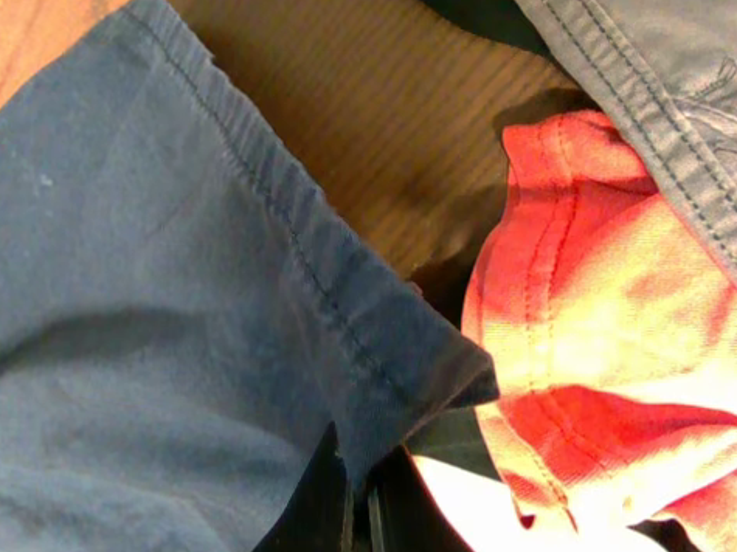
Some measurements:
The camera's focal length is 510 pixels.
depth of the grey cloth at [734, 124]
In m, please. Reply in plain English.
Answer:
The camera is separated from the grey cloth at [734, 124] by 0.12 m.
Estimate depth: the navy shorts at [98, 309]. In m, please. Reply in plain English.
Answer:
Measured from the camera, the navy shorts at [98, 309] is 0.20 m away.
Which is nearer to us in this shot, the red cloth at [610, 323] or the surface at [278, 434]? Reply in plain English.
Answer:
Of the red cloth at [610, 323] and the surface at [278, 434], the camera is closer to the red cloth at [610, 323].
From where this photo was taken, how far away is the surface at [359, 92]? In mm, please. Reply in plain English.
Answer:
The surface at [359, 92] has a depth from the camera of 174 mm.
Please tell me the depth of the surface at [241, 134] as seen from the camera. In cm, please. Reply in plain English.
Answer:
From where the picture was taken, the surface at [241, 134] is about 16 cm away.
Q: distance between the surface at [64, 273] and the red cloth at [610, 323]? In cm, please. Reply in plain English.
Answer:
The Euclidean distance from the surface at [64, 273] to the red cloth at [610, 323] measures 21 cm.
